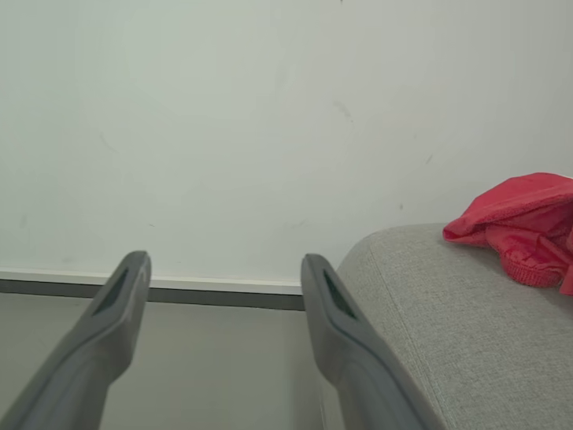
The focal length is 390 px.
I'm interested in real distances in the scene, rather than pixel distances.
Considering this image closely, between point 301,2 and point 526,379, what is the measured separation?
0.568m

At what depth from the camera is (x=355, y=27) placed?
62.9 cm

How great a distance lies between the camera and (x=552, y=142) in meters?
0.718

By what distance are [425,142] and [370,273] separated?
14.21 inches

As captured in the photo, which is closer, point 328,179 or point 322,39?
point 322,39

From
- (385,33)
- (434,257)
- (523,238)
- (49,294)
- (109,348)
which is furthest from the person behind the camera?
(49,294)

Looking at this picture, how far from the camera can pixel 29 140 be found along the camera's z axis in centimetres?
67.5

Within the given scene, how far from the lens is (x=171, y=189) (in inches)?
28.76

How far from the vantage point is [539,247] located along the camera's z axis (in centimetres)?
36.3

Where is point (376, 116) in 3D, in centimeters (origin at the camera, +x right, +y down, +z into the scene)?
(15.0, -16.6, 69.0)

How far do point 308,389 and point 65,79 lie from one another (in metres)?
0.694

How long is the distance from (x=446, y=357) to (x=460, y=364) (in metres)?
0.011

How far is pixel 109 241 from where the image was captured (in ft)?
2.541

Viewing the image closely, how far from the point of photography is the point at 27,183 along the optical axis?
0.710 meters

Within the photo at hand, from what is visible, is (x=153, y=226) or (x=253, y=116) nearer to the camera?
(x=253, y=116)

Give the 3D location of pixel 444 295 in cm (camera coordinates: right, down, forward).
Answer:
(14.3, 7.4, 36.9)

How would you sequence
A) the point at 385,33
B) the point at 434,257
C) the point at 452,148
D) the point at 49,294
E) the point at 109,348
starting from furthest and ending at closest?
1. the point at 49,294
2. the point at 452,148
3. the point at 385,33
4. the point at 434,257
5. the point at 109,348

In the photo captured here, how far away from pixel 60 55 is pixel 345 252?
25.23 inches

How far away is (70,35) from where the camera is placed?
0.607 m

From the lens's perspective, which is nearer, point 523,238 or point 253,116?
point 523,238

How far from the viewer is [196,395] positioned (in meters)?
0.634

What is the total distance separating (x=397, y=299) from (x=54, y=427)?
0.363 m

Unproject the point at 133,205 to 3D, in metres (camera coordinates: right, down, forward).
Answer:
(-0.308, -0.022, 0.742)
